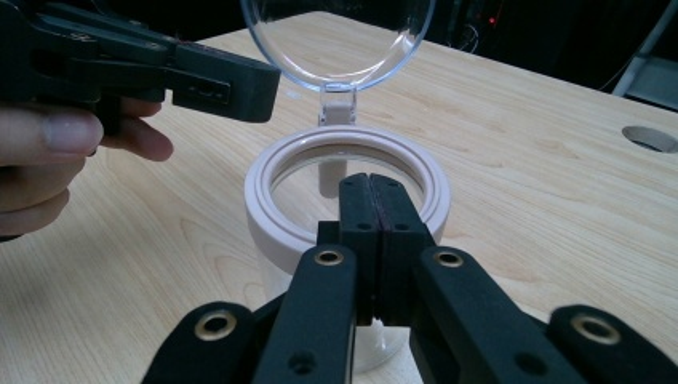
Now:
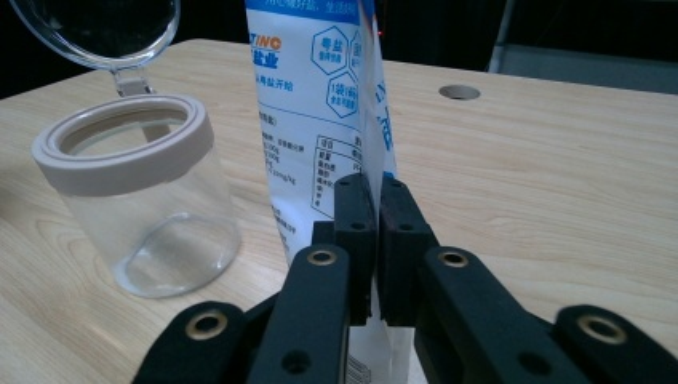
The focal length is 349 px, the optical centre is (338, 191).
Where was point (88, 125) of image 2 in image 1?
[290, 160]
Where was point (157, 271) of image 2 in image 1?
hidden
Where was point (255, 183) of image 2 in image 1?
hidden
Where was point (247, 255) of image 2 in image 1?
hidden
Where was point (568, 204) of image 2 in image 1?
out of view
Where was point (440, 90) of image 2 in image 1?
[622, 130]
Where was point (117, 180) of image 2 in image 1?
hidden
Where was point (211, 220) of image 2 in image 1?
hidden
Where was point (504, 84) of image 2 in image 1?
out of view
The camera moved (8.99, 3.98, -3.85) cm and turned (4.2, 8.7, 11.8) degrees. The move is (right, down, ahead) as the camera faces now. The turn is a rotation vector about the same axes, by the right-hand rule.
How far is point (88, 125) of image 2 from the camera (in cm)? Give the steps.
In image 1: (290, 160)
Lens distortion: small
Corrected for the turn = (290, 160) rotated by (-4.2, -8.7, -11.8) degrees = (232, 201)
Parallax in x = 232 - 88 = 144 px
Pixels from centre = 232 - 338 = -106 px
Depth = (focal length × move right - pixels from centre × move ahead) / parallax = (349 × 8.99 - (-106) × (-3.85)) / 144 = (3137.51 - 408.1) / 144 = 2729.41 / 144 = 19.0 cm
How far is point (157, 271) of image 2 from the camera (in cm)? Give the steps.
In image 1: hidden, so can't triangulate
Depth by eye ≈ 18.4 cm
